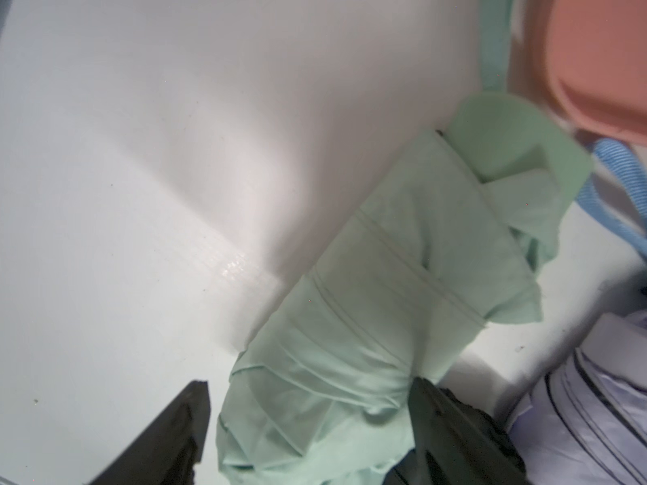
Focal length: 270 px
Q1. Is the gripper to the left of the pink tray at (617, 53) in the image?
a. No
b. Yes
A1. b. Yes

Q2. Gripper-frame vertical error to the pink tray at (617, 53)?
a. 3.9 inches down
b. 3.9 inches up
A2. b. 3.9 inches up

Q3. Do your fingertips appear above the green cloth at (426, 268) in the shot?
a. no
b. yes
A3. a. no

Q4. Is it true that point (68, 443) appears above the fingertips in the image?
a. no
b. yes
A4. a. no

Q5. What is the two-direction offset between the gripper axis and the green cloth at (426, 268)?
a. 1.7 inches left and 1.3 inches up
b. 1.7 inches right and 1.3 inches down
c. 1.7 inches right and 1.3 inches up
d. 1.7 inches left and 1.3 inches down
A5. c. 1.7 inches right and 1.3 inches up

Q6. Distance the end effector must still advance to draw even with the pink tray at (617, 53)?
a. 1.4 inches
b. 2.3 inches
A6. b. 2.3 inches

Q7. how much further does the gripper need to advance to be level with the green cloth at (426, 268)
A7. 0.8 inches

